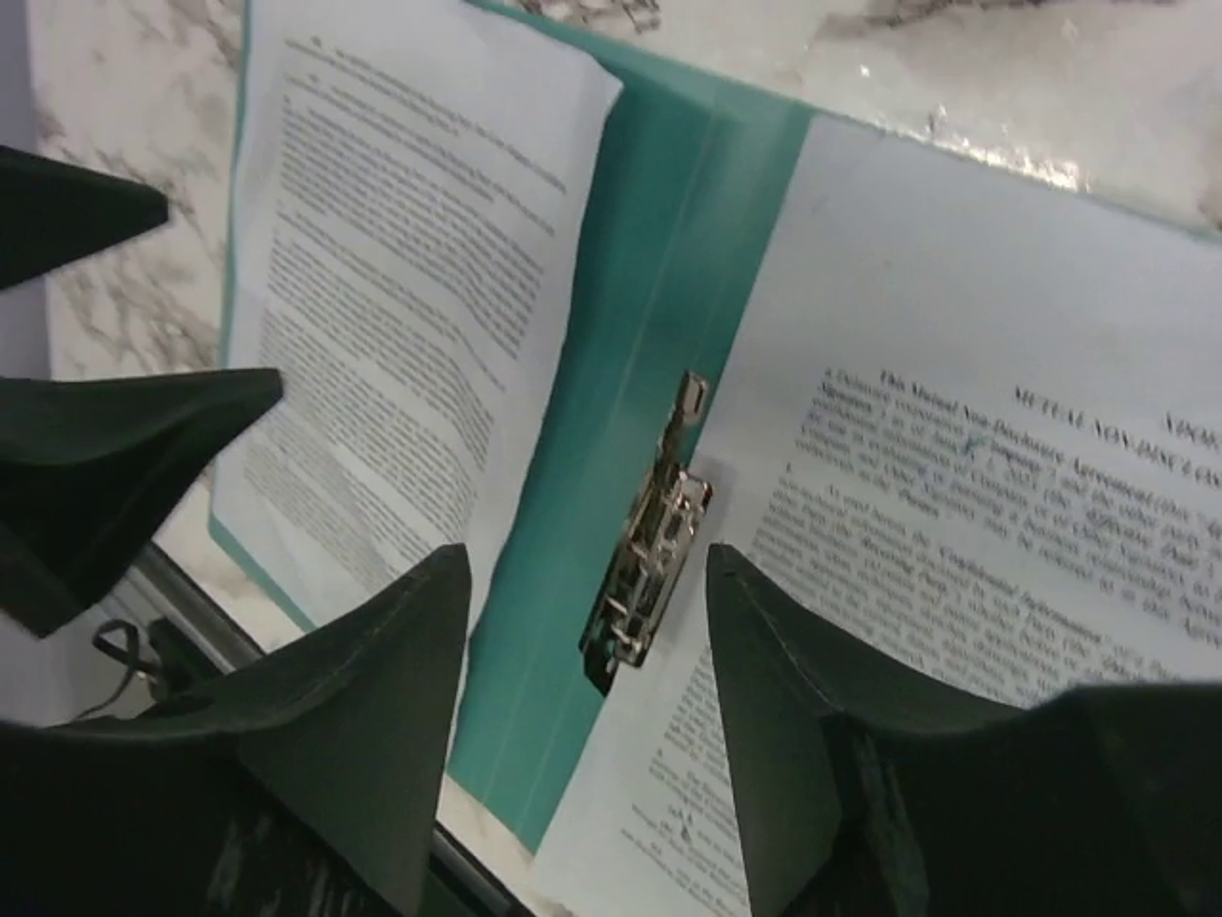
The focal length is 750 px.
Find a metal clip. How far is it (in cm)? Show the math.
Pixel: (673, 497)
Endpoints: (624, 524), (688, 550)
Apparent size = sqrt((688 - 624)**2 + (550 - 524)**2) = 69 px
Physical size ~ 2.2 cm
Depth = focal length * physical size / apparent size = 750 * 2.2 / 69 = 23.9 cm
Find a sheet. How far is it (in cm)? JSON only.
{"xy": [961, 440], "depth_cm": 18.4}
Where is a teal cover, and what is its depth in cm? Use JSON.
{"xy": [697, 153], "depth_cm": 21.0}
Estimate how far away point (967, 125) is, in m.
0.17
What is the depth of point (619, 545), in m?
0.24
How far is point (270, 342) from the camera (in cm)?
35.1
